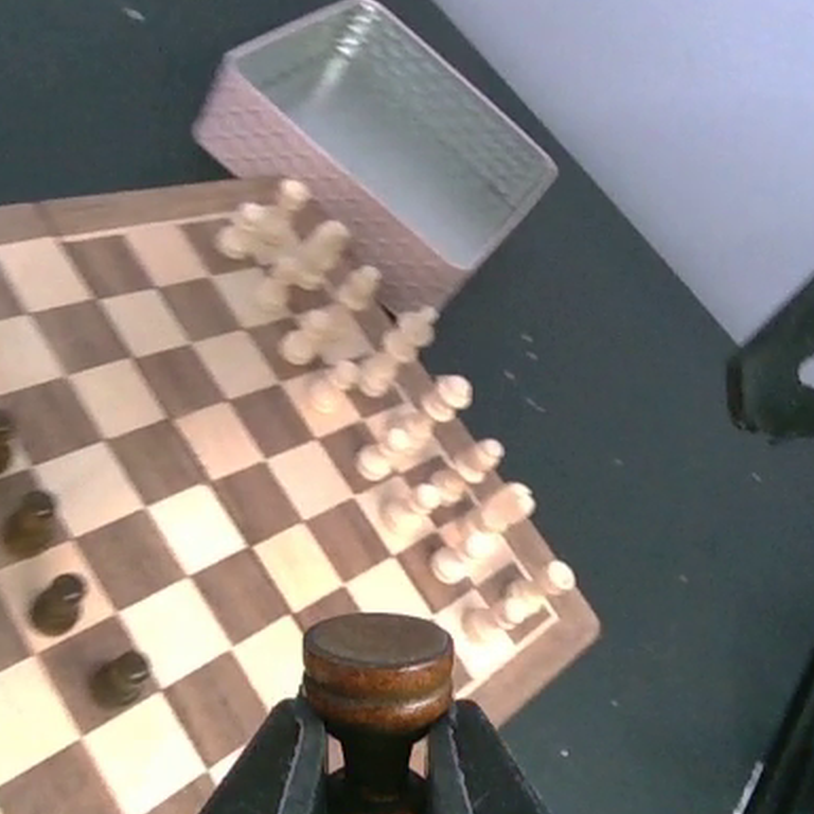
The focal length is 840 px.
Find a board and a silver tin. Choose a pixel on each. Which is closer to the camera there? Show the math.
Board: at (223, 526), depth ≈ 32.1 cm
Silver tin: at (340, 102), depth ≈ 55.3 cm
Depths: 32.1 < 55.3
Closer: board
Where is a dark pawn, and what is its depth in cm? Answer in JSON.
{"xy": [58, 609], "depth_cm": 25.8}
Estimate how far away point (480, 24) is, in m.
0.734
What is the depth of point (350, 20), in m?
0.544
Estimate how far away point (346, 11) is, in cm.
53.1
